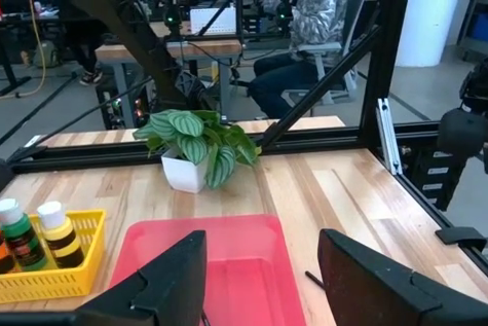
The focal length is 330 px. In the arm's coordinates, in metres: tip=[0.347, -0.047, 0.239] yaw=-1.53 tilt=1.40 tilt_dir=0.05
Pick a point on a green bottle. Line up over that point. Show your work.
Green bottle: pixel (20, 239)
Spot straight below the gripper: below the picture
Error right in the picture ≈ -0.287 m
Error up in the picture ≈ 0.236 m
Picture right, in the arm's axes = (cos(yaw), sin(yaw)) = (cos(-1.53), sin(-1.53)) = (0.041, -0.999)
Picture up, in the arm's axes = (-sin(yaw), cos(yaw)) = (0.999, 0.041)
Move = error right × picture right + error up × picture up = -0.287 × (0.041, -0.999) + 0.236 × (0.999, 0.041) = (0.224, 0.296) m
New position = tip + move = (0.347, -0.047) + (0.224, 0.296) = (0.571, 0.249) m
Distance to move = √(0.224² + 0.296²) = 0.371 m
Lined up before the move (within 0.02 m)? 0.371 ≥ 0.02, so no
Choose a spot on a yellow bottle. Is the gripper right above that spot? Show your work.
Yellow bottle: pixel (61, 231)
Spot straight below the gripper: below the picture
Error right in the picture ≈ -0.231 m
Error up in the picture ≈ 0.235 m
Picture right, in the arm's axes = (cos(yaw), sin(yaw)) = (cos(-1.53), sin(-1.53)) = (0.041, -0.999)
Picture up, in the arm's axes = (-sin(yaw), cos(yaw)) = (0.999, 0.041)
Move = error right × picture right + error up × picture up = -0.231 × (0.041, -0.999) + 0.235 × (0.999, 0.041) = (0.225, 0.240) m
New position = tip + move = (0.347, -0.047) + (0.225, 0.240) = (0.572, 0.193) m
Distance to move = √(0.225² + 0.240²) = 0.329 m
Lined up (within 0.02 m)? 0.329 ≥ 0.02, so no
